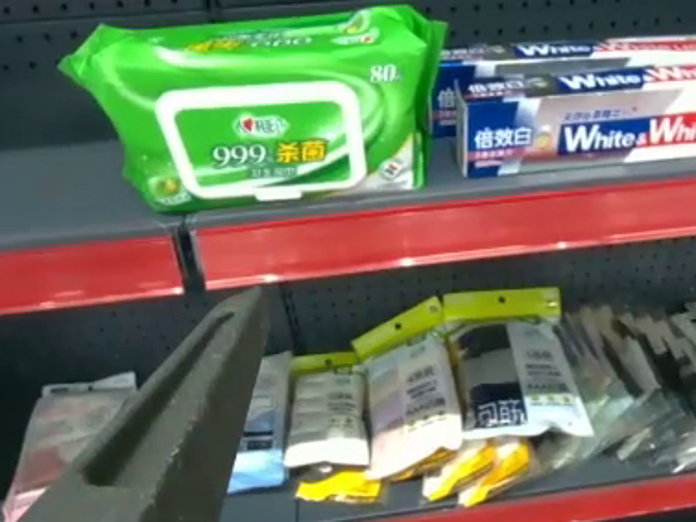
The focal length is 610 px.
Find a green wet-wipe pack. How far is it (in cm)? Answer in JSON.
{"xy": [261, 102], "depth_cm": 35.0}
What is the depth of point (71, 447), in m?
0.71
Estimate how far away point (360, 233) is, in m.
0.41
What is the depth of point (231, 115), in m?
0.35
